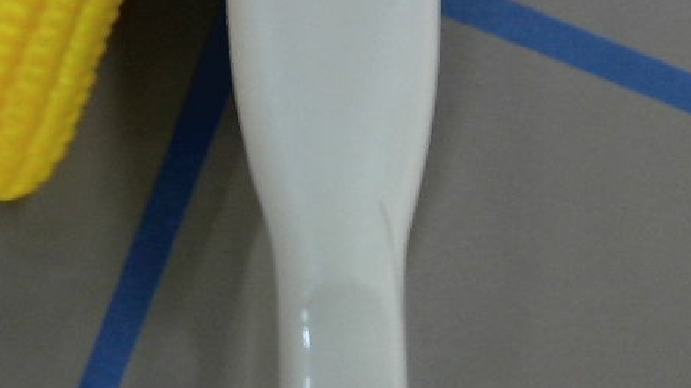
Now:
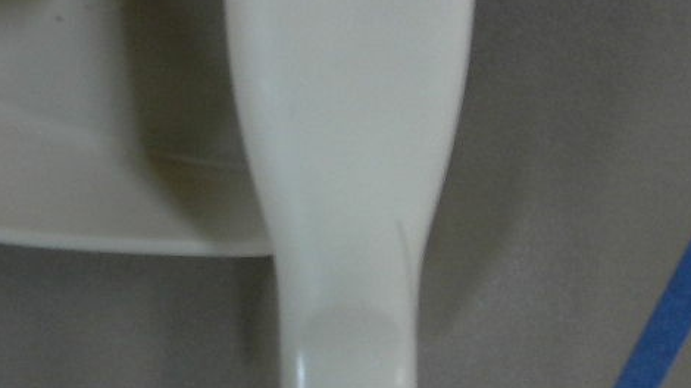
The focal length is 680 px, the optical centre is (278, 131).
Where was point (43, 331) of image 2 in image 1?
out of view
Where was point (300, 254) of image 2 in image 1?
moved
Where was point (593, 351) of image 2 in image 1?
out of view
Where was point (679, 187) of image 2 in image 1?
out of view
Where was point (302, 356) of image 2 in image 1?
moved
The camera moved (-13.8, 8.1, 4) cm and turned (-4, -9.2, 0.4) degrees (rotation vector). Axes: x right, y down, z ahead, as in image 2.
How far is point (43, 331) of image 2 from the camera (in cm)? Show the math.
Same point in image 1: out of view, so can't triangulate
Depth ≈ 17.7 cm
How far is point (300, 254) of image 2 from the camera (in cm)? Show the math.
Same point in image 1: it moved, so can't triangulate
Depth ≈ 10.8 cm
